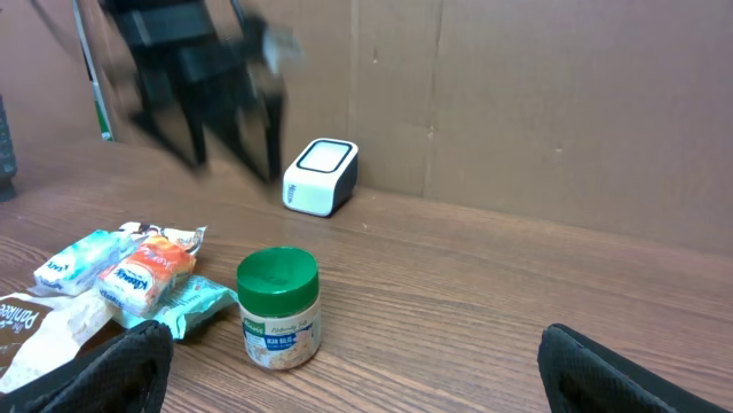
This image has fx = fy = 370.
What's the horizontal offset of the snack bag seen at (133, 282) from the tool tip in this view? (in centimetres)
left by 20.0
Tell me whether the jaws would still fall short of the snack bag seen at (133, 282) once pushed 10 cm along their axis. Yes or no?
yes
